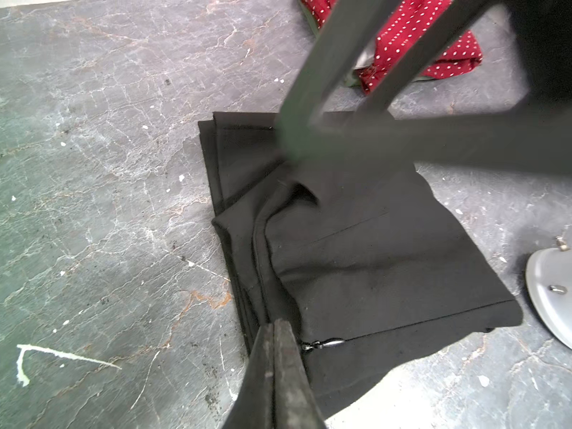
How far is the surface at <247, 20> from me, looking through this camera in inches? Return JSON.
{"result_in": 13.3}
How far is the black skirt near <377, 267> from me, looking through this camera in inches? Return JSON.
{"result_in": 8.5}
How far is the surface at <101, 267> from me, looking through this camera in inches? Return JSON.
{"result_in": 7.2}
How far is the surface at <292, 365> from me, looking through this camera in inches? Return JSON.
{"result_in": 3.0}
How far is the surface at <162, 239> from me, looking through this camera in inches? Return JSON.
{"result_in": 7.9}
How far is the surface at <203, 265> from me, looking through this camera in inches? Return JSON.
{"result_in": 7.8}
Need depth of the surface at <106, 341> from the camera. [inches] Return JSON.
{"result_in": 6.6}
